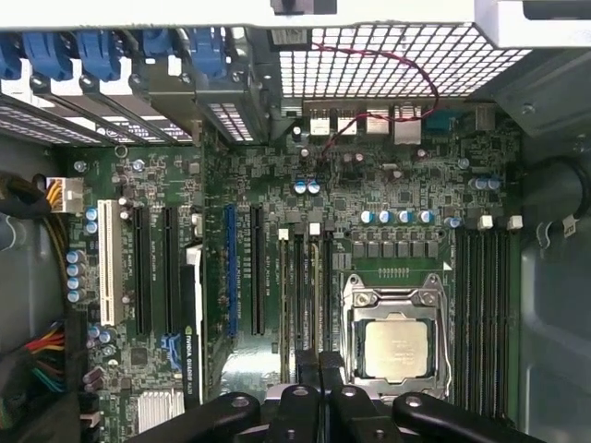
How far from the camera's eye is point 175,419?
94mm

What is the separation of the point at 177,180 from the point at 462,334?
22.9 cm

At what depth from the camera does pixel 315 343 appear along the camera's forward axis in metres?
0.258

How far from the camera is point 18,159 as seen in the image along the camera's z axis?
0.726 feet

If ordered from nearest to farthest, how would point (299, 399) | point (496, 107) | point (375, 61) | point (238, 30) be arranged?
1. point (299, 399)
2. point (238, 30)
3. point (375, 61)
4. point (496, 107)

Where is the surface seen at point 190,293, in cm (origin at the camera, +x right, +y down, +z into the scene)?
(-5.4, 3.5, 19.0)

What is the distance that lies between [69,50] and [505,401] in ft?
1.076

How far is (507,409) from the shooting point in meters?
0.258

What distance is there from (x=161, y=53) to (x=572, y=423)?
0.293m

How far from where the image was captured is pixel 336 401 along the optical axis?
4.09 inches

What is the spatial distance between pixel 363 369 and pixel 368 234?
0.311 feet

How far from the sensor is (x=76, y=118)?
0.614 feet

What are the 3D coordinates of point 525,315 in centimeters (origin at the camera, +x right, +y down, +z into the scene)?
(16.5, 6.3, 25.7)

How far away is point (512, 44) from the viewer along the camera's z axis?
0.121 m

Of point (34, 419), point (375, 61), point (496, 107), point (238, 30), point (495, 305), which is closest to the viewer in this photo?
point (238, 30)

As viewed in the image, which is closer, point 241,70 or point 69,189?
point 241,70

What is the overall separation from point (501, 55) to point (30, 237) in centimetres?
28.4

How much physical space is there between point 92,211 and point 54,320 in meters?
0.079

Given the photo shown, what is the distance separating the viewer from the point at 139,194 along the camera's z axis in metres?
0.258

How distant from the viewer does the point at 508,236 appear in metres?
0.254

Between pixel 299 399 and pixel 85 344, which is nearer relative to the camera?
pixel 299 399

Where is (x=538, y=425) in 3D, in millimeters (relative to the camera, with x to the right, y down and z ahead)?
(165, 134, 244)

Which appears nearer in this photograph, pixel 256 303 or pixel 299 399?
pixel 299 399
